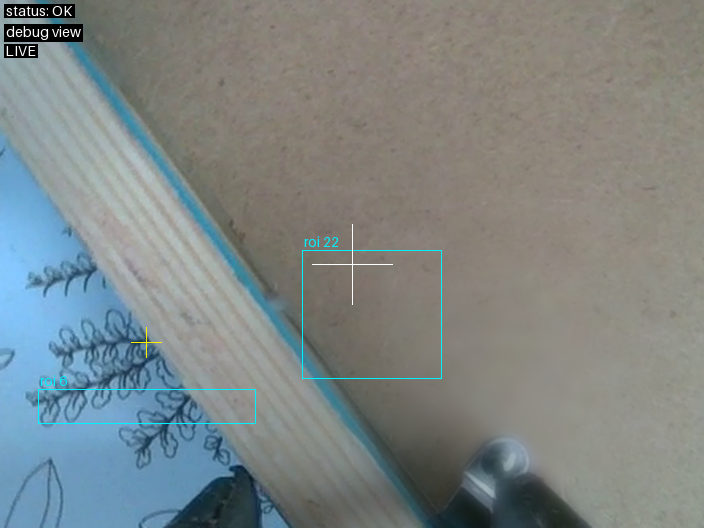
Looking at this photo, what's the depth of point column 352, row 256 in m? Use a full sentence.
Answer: The distance from the camera to point column 352, row 256 comes out to 0.105 meters.
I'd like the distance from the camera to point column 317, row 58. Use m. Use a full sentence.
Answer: The depth of point column 317, row 58 is 0.107 meters.
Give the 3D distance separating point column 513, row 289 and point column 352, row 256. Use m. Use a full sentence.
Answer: The 3D distance between point column 513, row 289 and point column 352, row 256 comes to 0.025 meters.
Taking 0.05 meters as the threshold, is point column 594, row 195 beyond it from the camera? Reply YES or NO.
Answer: YES.
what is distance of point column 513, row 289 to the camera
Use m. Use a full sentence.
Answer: The estimated depth of point column 513, row 289 from the camera is 0.106 meters.
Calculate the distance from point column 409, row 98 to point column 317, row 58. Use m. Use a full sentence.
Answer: The Euclidean distance from point column 409, row 98 to point column 317, row 58 measures 0.016 meters.
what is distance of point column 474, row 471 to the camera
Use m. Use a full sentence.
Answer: The estimated depth of point column 474, row 471 from the camera is 0.103 meters.
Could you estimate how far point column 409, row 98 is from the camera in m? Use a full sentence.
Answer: From the viewpoint of this photo, point column 409, row 98 is 0.106 meters away.
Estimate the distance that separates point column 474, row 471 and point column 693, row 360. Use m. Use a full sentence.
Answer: The estimated distance from point column 693, row 360 to point column 474, row 471 is 0.039 meters.
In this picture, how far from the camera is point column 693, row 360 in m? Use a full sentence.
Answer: Point column 693, row 360 lies at roughly 0.106 meters from the camera.
